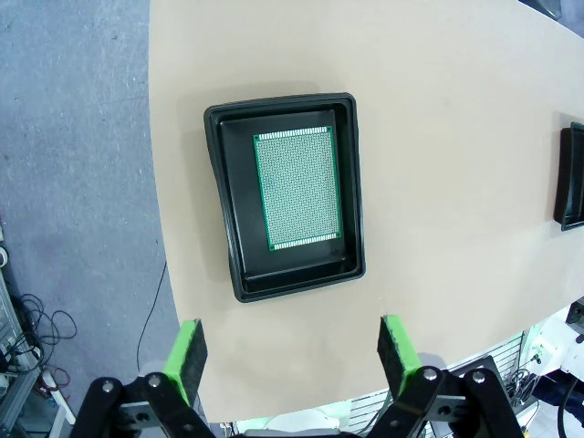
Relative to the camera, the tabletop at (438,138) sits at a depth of 358 millimeters.
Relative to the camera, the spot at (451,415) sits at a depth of 88 millimeters.
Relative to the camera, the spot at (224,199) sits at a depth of 288 millimeters.
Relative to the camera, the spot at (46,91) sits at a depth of 903 millimeters.
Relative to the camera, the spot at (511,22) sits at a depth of 340 millimeters.
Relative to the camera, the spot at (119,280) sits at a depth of 1176 millimeters.
